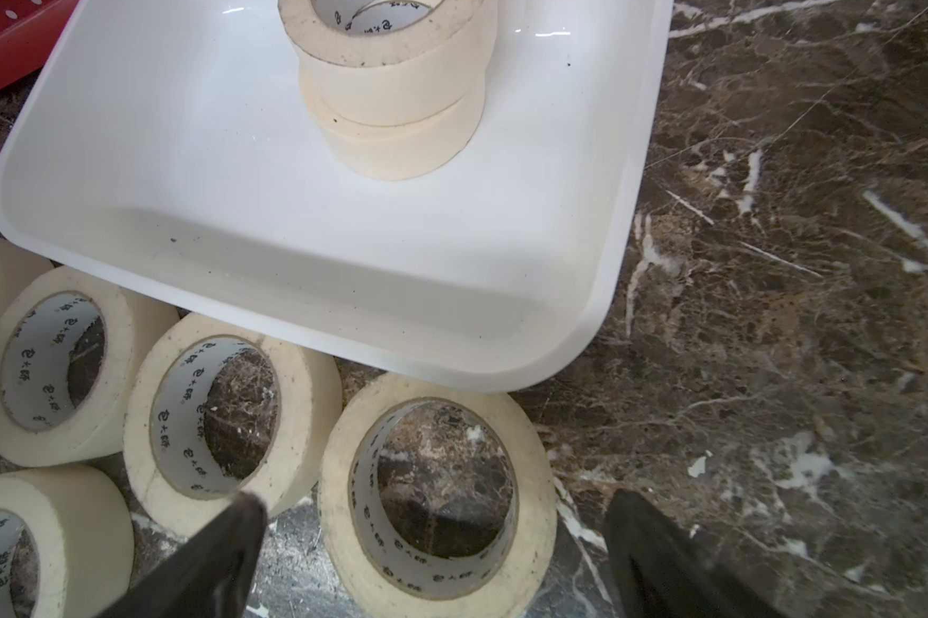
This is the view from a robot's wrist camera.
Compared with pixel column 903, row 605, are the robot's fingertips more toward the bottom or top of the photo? The robot's fingertips are nearer the top of the photo than pixel column 903, row 605.
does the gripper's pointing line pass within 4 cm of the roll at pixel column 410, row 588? no
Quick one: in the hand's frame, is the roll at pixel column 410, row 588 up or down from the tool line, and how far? Move the gripper 8.8 cm down.
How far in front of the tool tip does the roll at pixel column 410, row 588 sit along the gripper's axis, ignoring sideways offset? 2.8 cm ahead.
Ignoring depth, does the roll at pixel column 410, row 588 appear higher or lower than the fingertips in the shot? In the shot, the roll at pixel column 410, row 588 appears lower than the fingertips.
